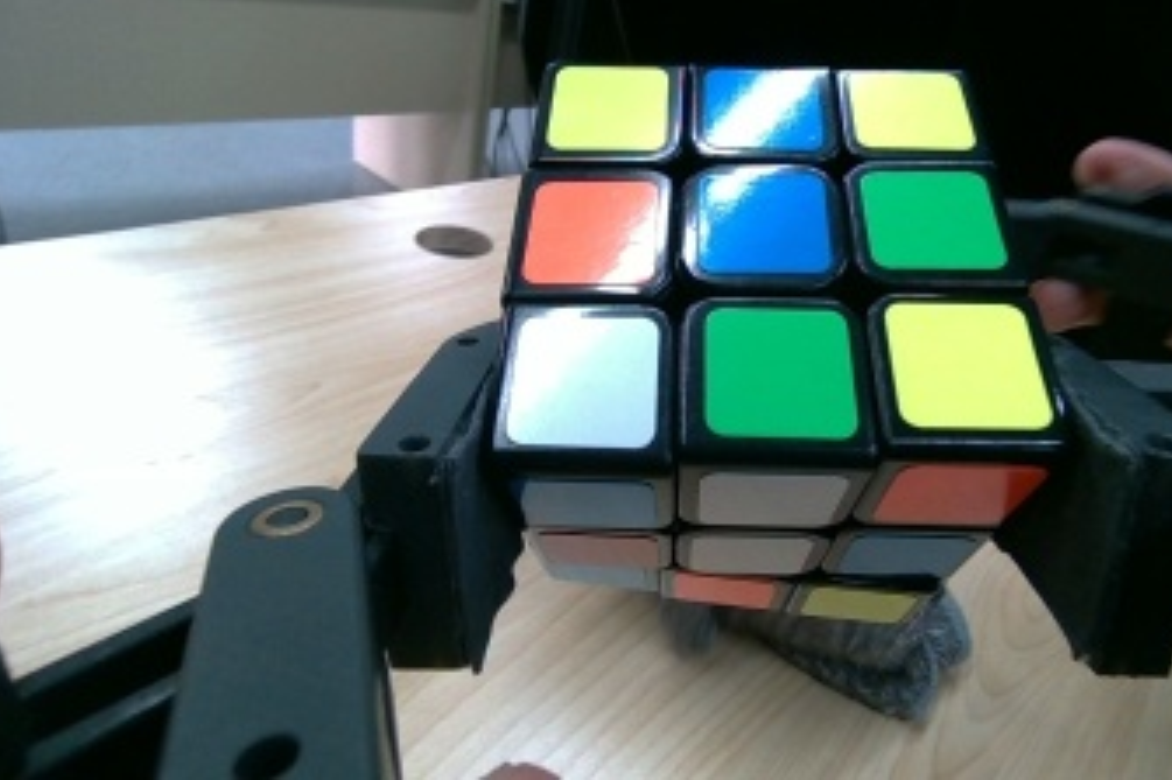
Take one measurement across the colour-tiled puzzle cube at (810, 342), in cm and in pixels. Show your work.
Physical size ≈ 5.9 cm
Opposite edges: (504, 335), (1042, 349)
Size in the image = sqrt((1042 - 504)^2 + (349 - 335)^2) = 538 px
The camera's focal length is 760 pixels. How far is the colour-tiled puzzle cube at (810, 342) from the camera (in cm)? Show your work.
Depth = focal length * physical size / size in the image = 760 * 5.9 / 538 = 8.3 cm
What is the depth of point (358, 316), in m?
0.392
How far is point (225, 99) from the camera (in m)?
1.435
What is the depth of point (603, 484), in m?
0.081
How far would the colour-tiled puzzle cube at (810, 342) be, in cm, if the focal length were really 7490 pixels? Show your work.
Depth = focal length * physical size / size in the image = 7490 * 5.9 / 538 = 82.1 cm
